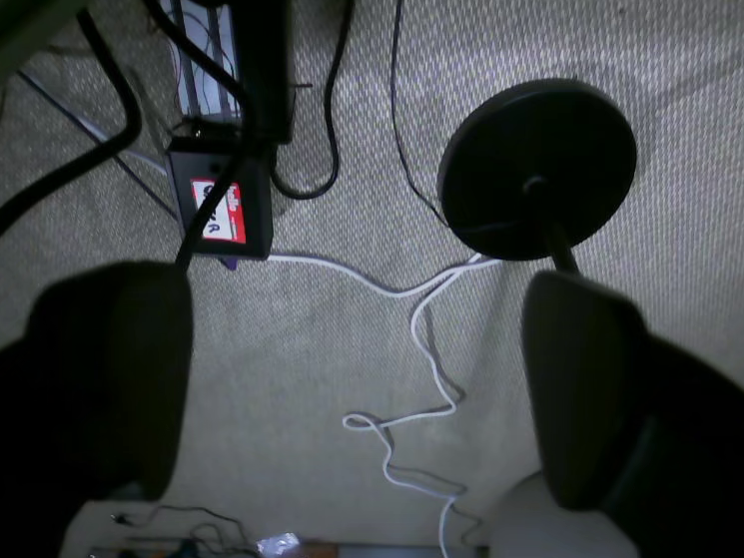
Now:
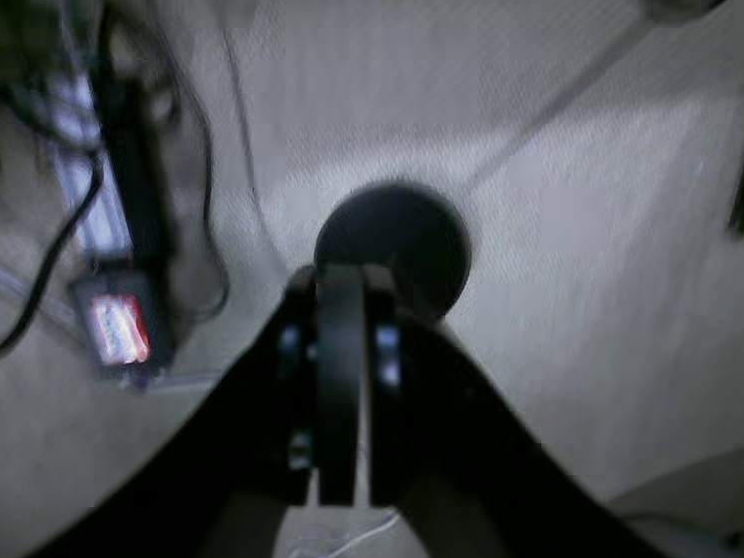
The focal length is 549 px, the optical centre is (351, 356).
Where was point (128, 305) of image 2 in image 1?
[231, 187]
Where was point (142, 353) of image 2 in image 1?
[238, 237]
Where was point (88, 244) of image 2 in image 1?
[190, 99]
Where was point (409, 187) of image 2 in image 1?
[586, 91]
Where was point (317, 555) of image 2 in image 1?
[370, 422]
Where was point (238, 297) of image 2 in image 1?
[347, 179]
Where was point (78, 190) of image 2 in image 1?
[189, 37]
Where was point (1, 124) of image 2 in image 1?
out of view
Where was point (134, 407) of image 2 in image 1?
[217, 272]
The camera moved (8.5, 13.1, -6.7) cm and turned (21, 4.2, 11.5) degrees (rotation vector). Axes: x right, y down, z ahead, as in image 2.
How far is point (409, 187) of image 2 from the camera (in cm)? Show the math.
Match in image 1: (586, 91)
Lens distortion: small
Without the rotation = (586, 91) rotated by (-21, -4.2, -11.5) degrees = (487, 281)
Disparity in y = 281 - 187 = 94 px
Pixels from centre = 281 - 356 = -75 px
Depth = (focal length * move down - pixels from centre * move ahead) / disparity = (549 * 13.1 - (-75) * (-6.7)) / 94 = (7191.9 - 502.5) / 94 = 6689.4 / 94 = 71.2 cm
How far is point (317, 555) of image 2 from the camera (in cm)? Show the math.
Match in image 1: (370, 422)
Lens distortion: small
Without the rotation = (370, 422) rotated by (-21, -4.2, -11.5) degrees = (366, 643)
Disparity in y = 643 - 555 = 88 px
Pixels from centre = 643 - 356 = 287 px
Depth = (focal length * move down - pixels from centre * move ahead) / disparity = (549 * 13.1 - 287 * (-6.7)) / 88 = (7191.9 - (-1922.9)) / 88 = 9114.8 / 88 = 103.6 cm
